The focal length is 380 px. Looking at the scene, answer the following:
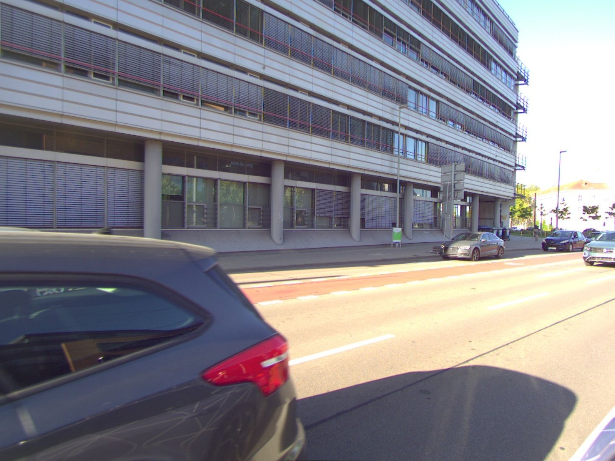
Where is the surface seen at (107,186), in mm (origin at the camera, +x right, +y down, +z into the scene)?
(-7149, -1539, 13937)

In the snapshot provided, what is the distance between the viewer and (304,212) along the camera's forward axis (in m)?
21.7

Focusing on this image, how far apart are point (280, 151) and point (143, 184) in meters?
6.07

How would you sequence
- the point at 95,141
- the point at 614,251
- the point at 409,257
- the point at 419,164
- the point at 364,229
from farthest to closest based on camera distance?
the point at 419,164 > the point at 364,229 > the point at 409,257 > the point at 614,251 > the point at 95,141

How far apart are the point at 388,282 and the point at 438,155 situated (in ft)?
68.0

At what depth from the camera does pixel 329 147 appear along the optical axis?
19.9 metres

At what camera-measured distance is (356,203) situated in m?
22.5

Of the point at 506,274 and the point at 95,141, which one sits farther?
the point at 95,141

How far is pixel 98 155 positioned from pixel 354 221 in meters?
13.6

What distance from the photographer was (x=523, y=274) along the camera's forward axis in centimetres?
1231

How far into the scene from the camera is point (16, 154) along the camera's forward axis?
1214 centimetres

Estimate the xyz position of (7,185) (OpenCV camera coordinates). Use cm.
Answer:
(-923, -134, 1209)

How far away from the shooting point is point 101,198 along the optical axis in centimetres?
1377

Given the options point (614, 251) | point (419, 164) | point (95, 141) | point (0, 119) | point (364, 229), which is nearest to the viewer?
point (0, 119)

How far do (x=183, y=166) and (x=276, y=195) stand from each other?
457 centimetres

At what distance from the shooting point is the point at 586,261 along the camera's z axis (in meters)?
17.0

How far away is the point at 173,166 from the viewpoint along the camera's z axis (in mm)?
15413

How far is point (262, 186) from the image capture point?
18.9 metres

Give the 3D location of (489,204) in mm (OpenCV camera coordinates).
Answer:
(21992, -2935, 45173)

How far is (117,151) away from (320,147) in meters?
9.36

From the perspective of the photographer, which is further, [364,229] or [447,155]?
[447,155]

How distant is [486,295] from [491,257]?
12330 millimetres

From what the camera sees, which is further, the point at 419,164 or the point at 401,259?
the point at 419,164
